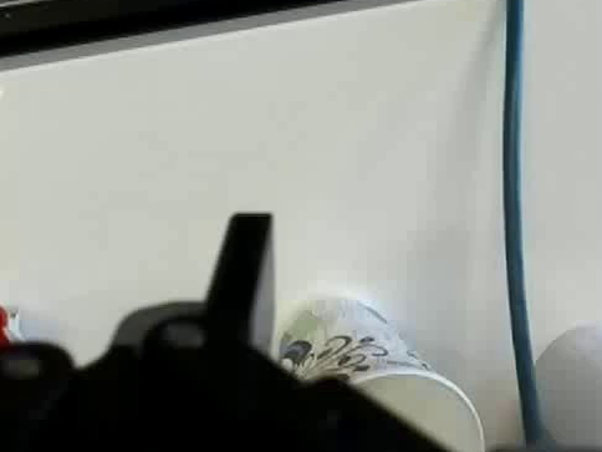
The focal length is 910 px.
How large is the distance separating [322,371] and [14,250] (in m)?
0.165

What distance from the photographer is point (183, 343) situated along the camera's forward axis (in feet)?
0.381

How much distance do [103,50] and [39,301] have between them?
0.431ft

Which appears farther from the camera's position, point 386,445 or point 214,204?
point 214,204

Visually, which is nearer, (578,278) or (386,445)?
(386,445)

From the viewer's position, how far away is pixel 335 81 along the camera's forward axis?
18.07 inches

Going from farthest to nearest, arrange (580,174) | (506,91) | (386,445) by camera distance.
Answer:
(580,174) → (506,91) → (386,445)

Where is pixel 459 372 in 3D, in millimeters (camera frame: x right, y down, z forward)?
(91, 84, 529)

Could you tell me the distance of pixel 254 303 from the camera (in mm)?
130

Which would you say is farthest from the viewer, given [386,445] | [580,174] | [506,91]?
[580,174]

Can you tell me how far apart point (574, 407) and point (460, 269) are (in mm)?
94

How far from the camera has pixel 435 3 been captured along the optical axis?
1.493 ft

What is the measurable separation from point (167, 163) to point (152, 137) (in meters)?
0.015

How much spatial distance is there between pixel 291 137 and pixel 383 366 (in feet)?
0.427

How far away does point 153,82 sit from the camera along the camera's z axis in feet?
1.455

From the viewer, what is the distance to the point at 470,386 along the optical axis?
0.533m

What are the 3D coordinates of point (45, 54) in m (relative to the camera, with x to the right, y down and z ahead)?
(-0.123, -0.083, 0.440)

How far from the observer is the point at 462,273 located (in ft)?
1.666

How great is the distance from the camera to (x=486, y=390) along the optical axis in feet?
1.758

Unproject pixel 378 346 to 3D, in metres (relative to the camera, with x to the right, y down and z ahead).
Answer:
(0.036, 0.055, 0.424)

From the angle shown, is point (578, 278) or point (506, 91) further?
point (578, 278)

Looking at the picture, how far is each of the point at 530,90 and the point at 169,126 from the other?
19.1 cm

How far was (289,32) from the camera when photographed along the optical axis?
0.447 meters
